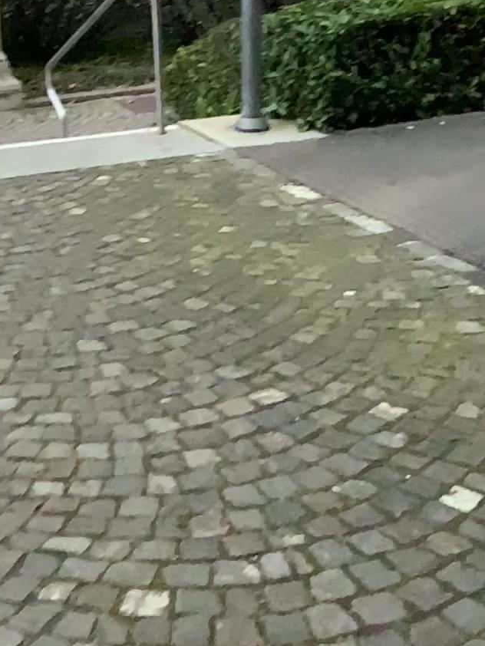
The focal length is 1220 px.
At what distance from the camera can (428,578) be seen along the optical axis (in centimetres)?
268

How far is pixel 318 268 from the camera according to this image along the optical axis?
15.0 feet

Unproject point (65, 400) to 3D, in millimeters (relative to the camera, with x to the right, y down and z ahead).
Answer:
(-506, 220, 3531)

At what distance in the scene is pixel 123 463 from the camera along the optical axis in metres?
3.17

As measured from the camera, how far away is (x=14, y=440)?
330 centimetres

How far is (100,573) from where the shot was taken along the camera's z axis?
8.86 feet

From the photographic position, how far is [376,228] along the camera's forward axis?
4.99m

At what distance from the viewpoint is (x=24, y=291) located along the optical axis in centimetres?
437

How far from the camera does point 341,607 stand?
102 inches

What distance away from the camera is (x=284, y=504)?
2.97 metres
